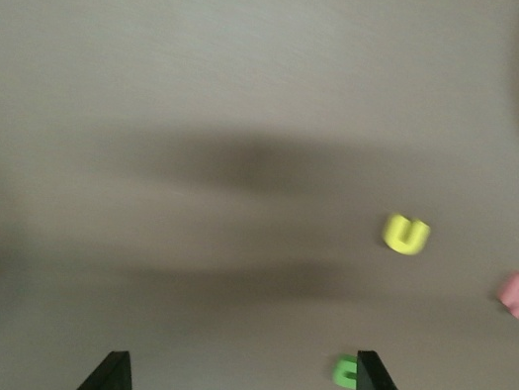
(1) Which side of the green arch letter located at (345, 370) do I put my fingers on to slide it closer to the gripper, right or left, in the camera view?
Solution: Right.
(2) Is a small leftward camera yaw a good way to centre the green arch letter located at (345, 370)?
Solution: No.
